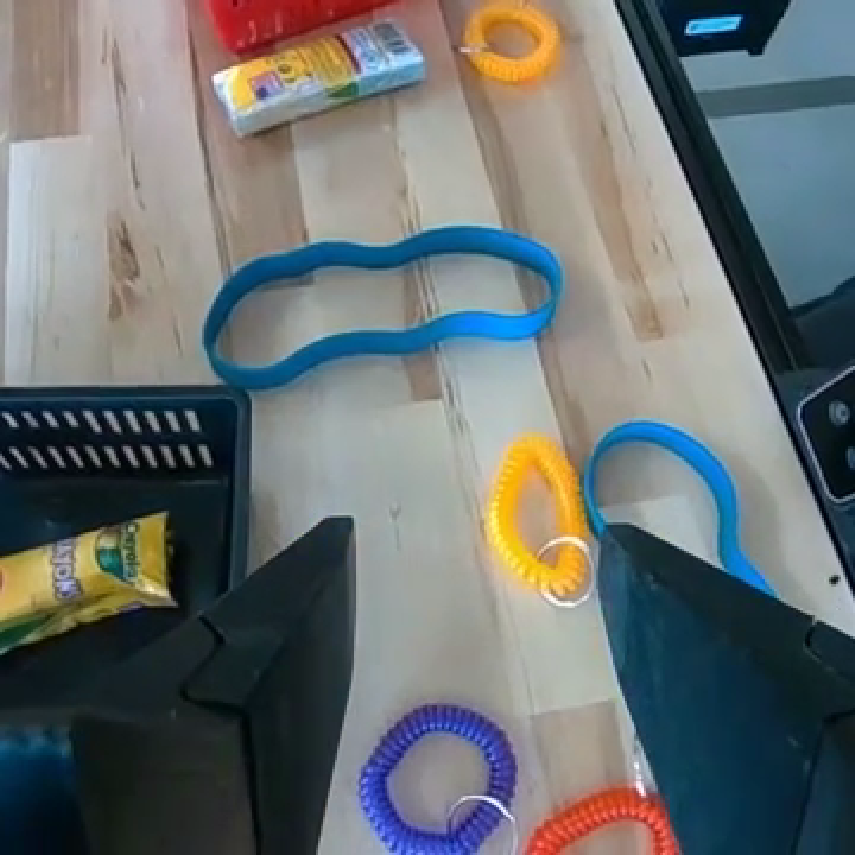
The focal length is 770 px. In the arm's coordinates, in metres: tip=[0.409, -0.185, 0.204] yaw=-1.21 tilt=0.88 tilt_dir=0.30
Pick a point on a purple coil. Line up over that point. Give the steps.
Purple coil: at (433, 720)
Spot straight below the gripper: (402, 751)
Offset right in the picture ≈ 0.010 m
Offset up in the picture ≈ 0.010 m
Picture right, in the arm's axes = (cos(yaw), sin(yaw)) = (cos(-1.21), sin(-1.21)) = (0.353, -0.936)
Picture up, in the arm's axes = (-sin(yaw), cos(yaw)) = (0.936, 0.353)
Move = offset right × picture right + offset up × picture up = 0.010 × (0.353, -0.936) + 0.010 × (0.936, 0.353) = (0.013, -0.006) m
Target = tip + move = (0.409, -0.185) + (0.013, -0.006) = (0.422, -0.191) m
Length of the move = √(0.013² + (-0.006)²) = 0.014 m
Already lined up (within 0.02 m)? 0.014 < 0.02, so yes
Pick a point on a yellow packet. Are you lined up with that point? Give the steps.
Yellow packet: at (5, 604)
Spot straight below the gripper: (402, 751)
Offset right in the picture ≈ -0.134 m
Offset up in the picture ≈ 0.040 m
Picture right, in the arm's axes = (cos(yaw), sin(yaw)) = (cos(-1.21), sin(-1.21)) = (0.353, -0.936)
Picture up, in the arm's axes = (-sin(yaw), cos(yaw)) = (0.936, 0.353)
Move = offset right × picture right + offset up × picture up = -0.134 × (0.353, -0.936) + 0.040 × (0.936, 0.353) = (-0.010, 0.140) m
Target = tip + move = (0.409, -0.185) + (-0.010, 0.140) = (0.399, -0.045) m
Length of the move = √((-0.010)² + 0.140²) = 0.140 m
Lined up (within 0.02 m)? 0.140 ≥ 0.02, so no
